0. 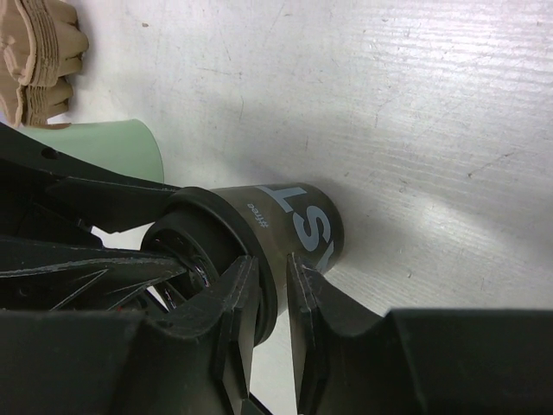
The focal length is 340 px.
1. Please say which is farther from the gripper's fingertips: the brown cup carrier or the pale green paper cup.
The brown cup carrier
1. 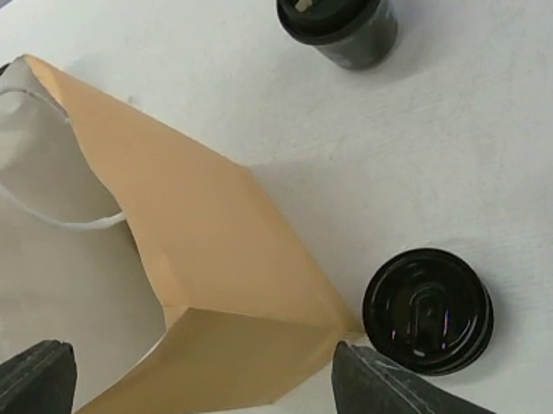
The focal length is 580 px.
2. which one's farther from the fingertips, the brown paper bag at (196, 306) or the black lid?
The black lid
